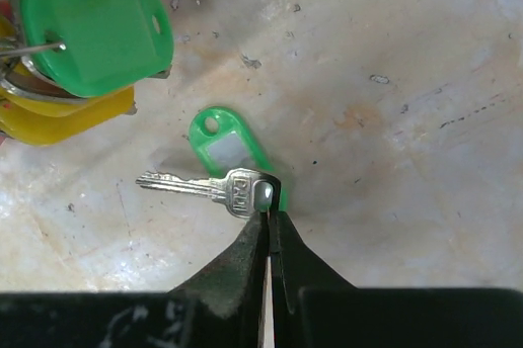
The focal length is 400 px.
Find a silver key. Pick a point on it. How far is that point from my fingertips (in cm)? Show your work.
Where the fingertips would meet: pixel (271, 218), depth: about 14.9 cm
Silver key: pixel (248, 191), depth: about 14.6 cm
Forward = object depth - fingertip depth = 14.6 - 14.9 = -0.3 cm
Right of the fingertips: about -0.8 cm
Down from the fingertips: about -1.0 cm
Distance = sqrt(forward^2 + right^2 + down^2) = sqrt((-0.3)^2 + (-0.8)^2 + (-1.0)^2) = 1.3 cm
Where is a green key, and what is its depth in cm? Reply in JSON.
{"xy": [109, 21], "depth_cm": 9.8}
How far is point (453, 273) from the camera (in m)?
0.154
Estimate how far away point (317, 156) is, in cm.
14.3
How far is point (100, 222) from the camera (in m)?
0.169
